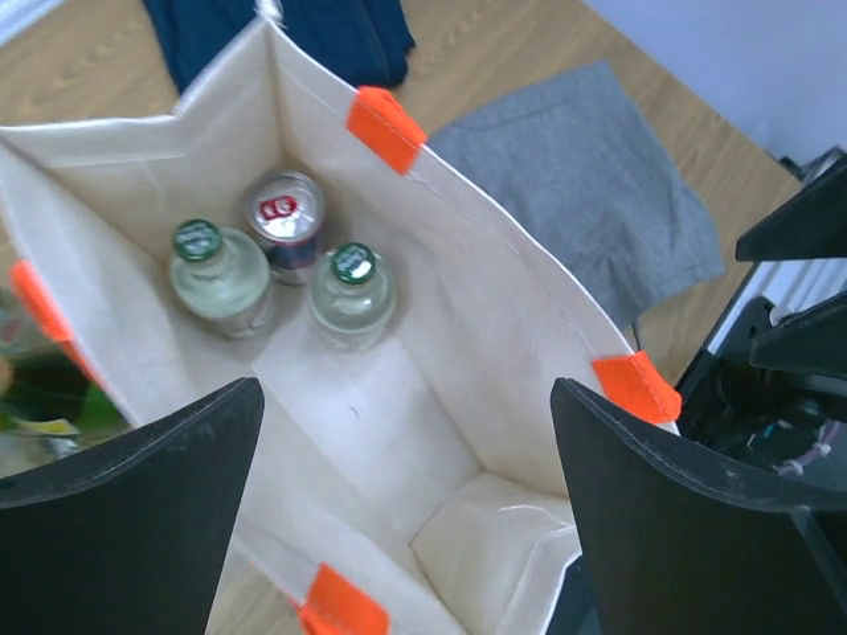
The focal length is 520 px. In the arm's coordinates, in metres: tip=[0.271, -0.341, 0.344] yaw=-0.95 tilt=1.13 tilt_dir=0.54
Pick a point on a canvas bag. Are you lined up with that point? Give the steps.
Canvas bag: pixel (406, 472)
Where the gripper would land if it went straight down: (360, 434)
Error right in the image ≈ 0.042 m
Error up in the image ≈ -0.032 m
Image right, in the arm's axes = (cos(yaw), sin(yaw)) = (cos(-0.95), sin(-0.95)) = (0.582, -0.813)
Image up, in the arm's axes = (-sin(yaw), cos(yaw)) = (0.813, 0.582)
Move = error right × image right + error up × image up = 0.042 × (0.582, -0.813) + (-0.032) × (0.813, 0.582) = (-0.002, -0.053) m
New position = tip + move = (0.271, -0.341) + (-0.002, -0.053) = (0.269, -0.394) m
Length of the move = √((-0.002)² + (-0.053)²) = 0.053 m
Lined up (within 0.02 m)? 0.053 ≥ 0.02, so no
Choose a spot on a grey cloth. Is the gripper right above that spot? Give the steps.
Grey cloth: pixel (563, 151)
Where the gripper would land if it went straight down: (360, 434)
Error right in the image ≈ 0.189 m
Error up in the image ≈ 0.273 m
Image right, in the arm's axes = (cos(yaw), sin(yaw)) = (cos(-0.95), sin(-0.95)) = (0.582, -0.813)
Image up, in the arm's axes = (-sin(yaw), cos(yaw)) = (0.813, 0.582)
Move = error right × image right + error up × image up = 0.189 × (0.582, -0.813) + 0.273 × (0.813, 0.582) = (0.332, 0.005) m
New position = tip + move = (0.271, -0.341) + (0.332, 0.005) = (0.603, -0.336) m
Length of the move = √(0.332² + 0.005²) = 0.332 m
Lined up (within 0.02 m)? 0.332 ≥ 0.02, so no
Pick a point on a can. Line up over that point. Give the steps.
Can: pixel (286, 201)
Where the gripper would land if it went straight down: (360, 434)
Error right in the image ≈ -0.060 m
Error up in the image ≈ 0.150 m
Image right, in the arm's axes = (cos(yaw), sin(yaw)) = (cos(-0.95), sin(-0.95)) = (0.582, -0.813)
Image up, in the arm's axes = (-sin(yaw), cos(yaw)) = (0.813, 0.582)
Move = error right × image right + error up × image up = -0.060 × (0.582, -0.813) + 0.150 × (0.813, 0.582) = (0.087, 0.136) m
New position = tip + move = (0.271, -0.341) + (0.087, 0.136) = (0.358, -0.205) m
Length of the move = √(0.087² + 0.136²) = 0.161 m
Lined up before the move (within 0.02 m)? 0.161 ≥ 0.02, so no
